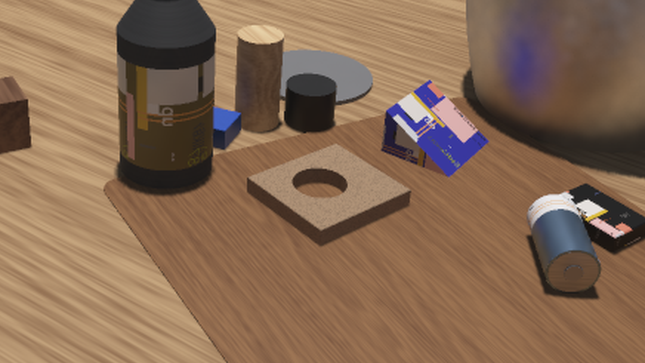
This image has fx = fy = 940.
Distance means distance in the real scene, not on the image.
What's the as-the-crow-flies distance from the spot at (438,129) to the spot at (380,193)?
Approximately 10.1 cm
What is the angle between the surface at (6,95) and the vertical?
Approximately 88 degrees
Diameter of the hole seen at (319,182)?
Approximately 3.8 cm
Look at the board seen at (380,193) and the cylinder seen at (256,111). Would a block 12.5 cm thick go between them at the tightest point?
No
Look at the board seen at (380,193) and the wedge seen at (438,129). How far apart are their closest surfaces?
Approximately 3.6 cm
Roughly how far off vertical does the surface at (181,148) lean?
Approximately 0 degrees
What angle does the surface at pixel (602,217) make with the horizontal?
Approximately 0 degrees
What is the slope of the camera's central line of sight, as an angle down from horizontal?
Approximately 32 degrees
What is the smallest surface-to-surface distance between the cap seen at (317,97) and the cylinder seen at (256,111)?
Approximately 0.4 cm
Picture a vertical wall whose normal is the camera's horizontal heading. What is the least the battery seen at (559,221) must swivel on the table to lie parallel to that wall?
Approximately 90 degrees
